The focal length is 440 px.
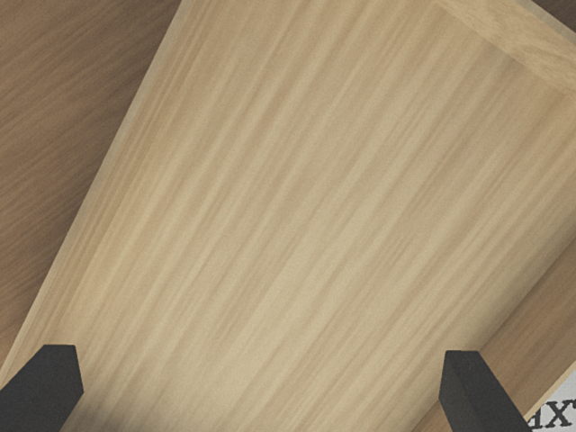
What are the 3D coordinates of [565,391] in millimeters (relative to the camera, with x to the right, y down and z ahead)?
(137, 87, 219)

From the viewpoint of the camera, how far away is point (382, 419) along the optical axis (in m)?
0.218

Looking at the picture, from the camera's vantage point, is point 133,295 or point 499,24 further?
point 133,295

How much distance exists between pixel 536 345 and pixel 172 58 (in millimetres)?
174

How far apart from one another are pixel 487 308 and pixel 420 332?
0.032m

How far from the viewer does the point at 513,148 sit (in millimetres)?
179

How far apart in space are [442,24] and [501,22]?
0.026m

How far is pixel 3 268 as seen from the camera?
0.198 metres

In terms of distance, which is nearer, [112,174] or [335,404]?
[112,174]

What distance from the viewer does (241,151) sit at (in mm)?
180

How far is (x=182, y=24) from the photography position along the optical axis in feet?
0.423

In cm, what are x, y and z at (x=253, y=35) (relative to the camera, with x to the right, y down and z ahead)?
(-1.3, -6.8, 16.7)

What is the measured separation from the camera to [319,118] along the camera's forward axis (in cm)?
17.6

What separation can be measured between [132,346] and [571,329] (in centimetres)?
18.4

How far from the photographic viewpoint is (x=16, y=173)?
185 millimetres

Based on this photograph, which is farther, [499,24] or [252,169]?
[252,169]

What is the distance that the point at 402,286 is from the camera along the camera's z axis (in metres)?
0.197
